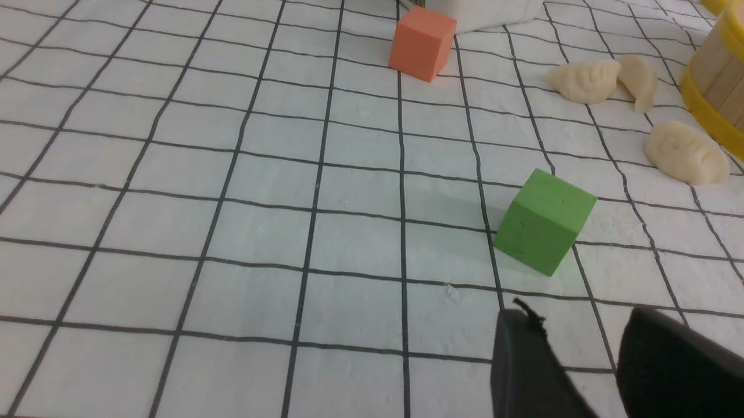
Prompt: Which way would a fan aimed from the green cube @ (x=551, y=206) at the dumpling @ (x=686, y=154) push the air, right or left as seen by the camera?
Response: right

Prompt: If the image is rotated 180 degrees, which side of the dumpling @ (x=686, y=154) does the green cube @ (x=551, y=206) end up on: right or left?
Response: right

